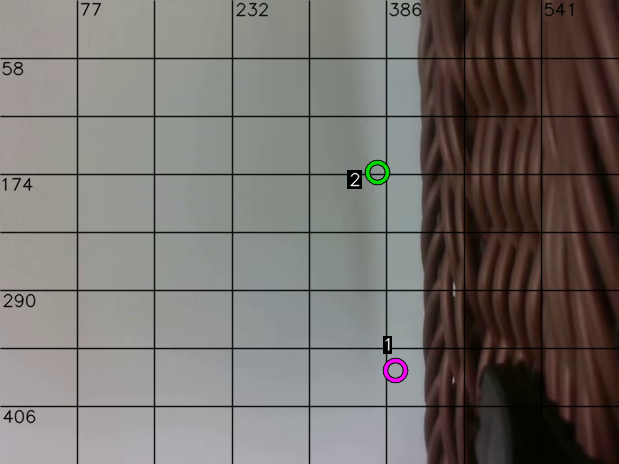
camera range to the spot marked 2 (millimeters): 380
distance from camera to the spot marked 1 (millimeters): 388
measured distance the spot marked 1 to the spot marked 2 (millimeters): 130
